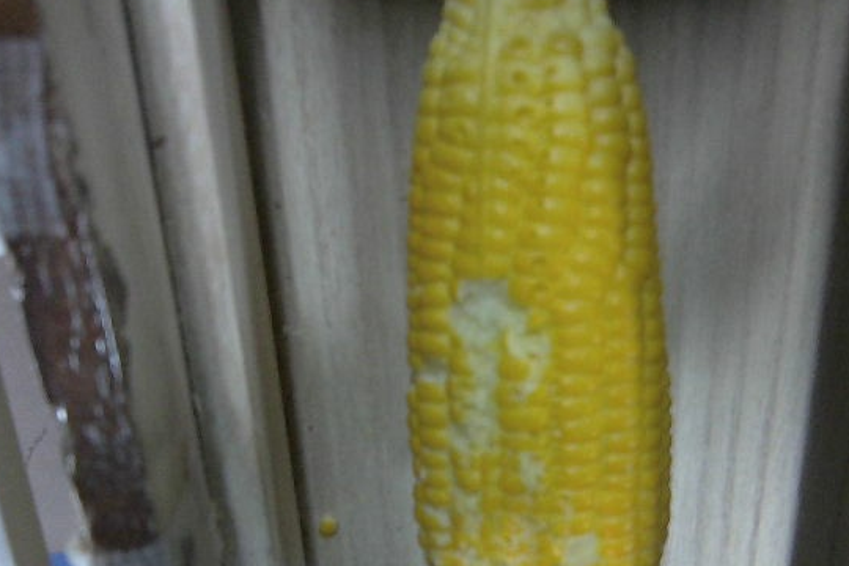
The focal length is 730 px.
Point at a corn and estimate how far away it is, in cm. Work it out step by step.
Pixel: (538, 335)
Edge pixels: (409, 352), (665, 352)
Span in pixels = 665 - 409 = 256 px
Actual span ≈ 4.2 cm
Distance = focal length * actual span / span in pixels = 730 * 4.2 / 256 = 12.0 cm
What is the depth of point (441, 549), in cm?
12.7
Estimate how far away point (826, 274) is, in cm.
18.0
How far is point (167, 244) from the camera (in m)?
0.110
